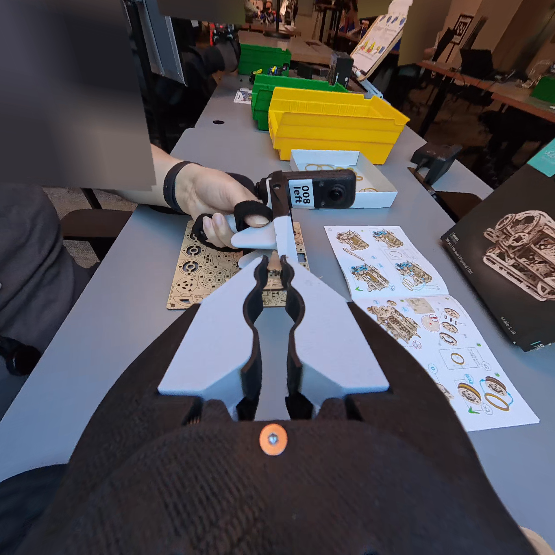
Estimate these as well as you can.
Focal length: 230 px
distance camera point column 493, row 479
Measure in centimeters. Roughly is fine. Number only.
19
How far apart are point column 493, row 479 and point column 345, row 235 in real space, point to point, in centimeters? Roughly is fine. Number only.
32
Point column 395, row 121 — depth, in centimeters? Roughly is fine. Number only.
51
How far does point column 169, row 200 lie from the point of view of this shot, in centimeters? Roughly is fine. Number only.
31
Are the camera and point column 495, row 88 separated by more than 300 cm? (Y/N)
N.
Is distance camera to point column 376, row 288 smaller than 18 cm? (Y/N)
N.
